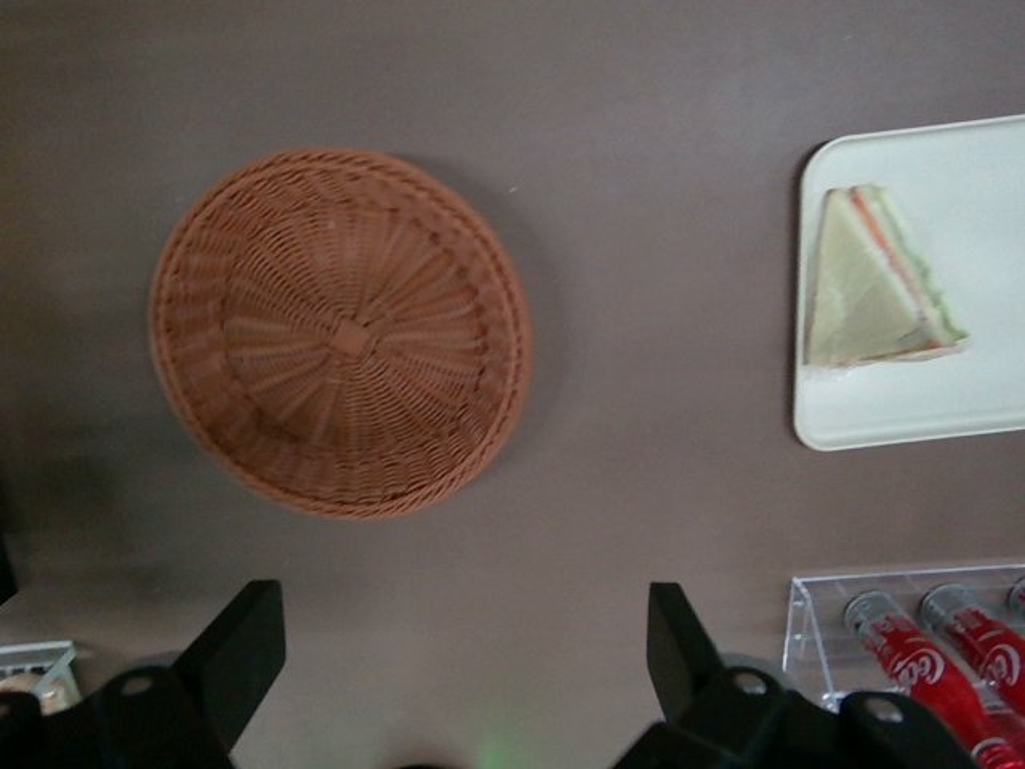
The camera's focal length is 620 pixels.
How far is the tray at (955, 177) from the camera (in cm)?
53.0
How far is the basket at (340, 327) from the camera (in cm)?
46.2
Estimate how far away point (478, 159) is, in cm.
48.4
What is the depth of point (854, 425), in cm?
55.8
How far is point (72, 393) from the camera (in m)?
0.545
